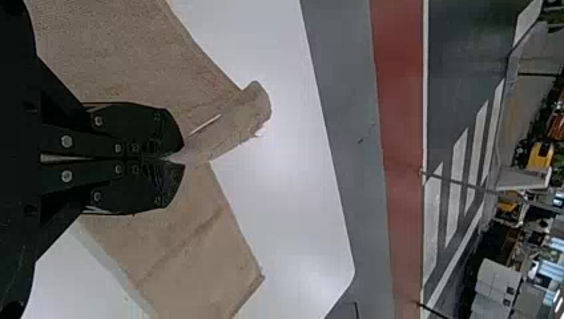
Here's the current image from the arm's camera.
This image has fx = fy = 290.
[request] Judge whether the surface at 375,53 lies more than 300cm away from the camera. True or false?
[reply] false
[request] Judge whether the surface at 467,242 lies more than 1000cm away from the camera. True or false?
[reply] false
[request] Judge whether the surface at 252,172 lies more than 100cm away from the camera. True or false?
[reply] false
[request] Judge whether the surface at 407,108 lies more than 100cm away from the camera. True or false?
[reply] true
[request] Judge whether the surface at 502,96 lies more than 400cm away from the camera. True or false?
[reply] true
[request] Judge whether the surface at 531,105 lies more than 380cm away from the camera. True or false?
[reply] true
